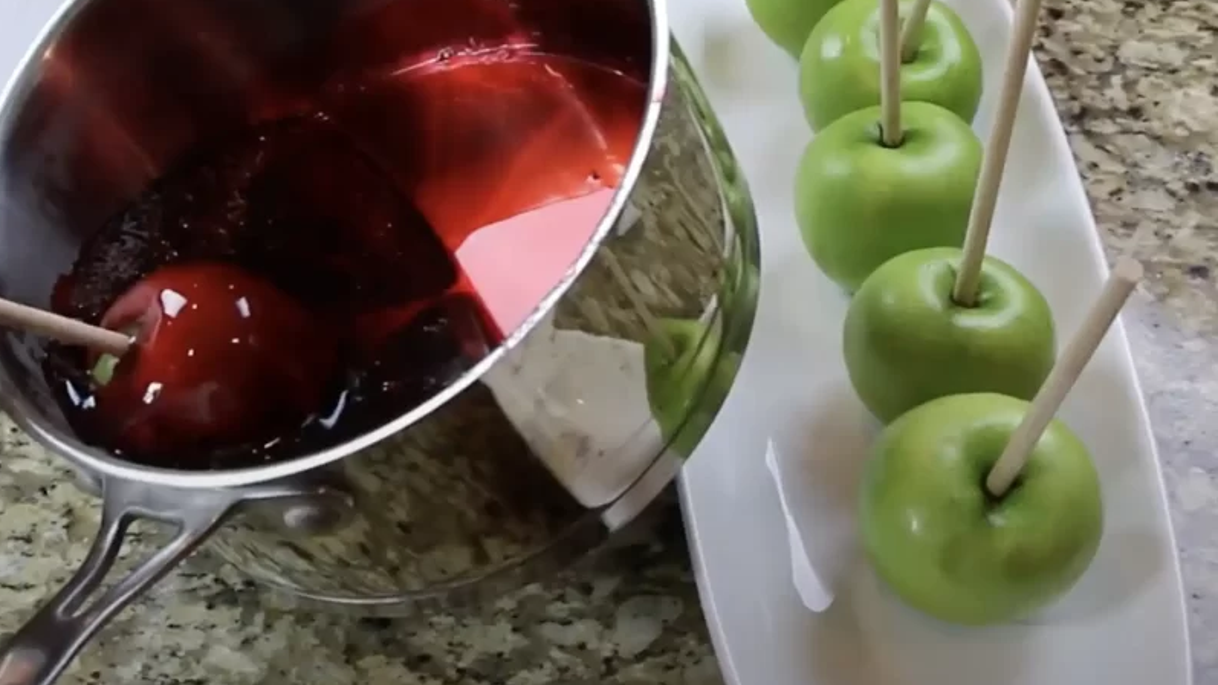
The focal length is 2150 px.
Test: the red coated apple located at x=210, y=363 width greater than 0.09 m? Nope.
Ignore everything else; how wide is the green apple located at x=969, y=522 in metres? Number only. 0.071
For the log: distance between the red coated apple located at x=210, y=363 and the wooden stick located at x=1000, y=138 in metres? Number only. 0.236
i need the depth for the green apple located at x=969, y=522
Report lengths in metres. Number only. 0.623
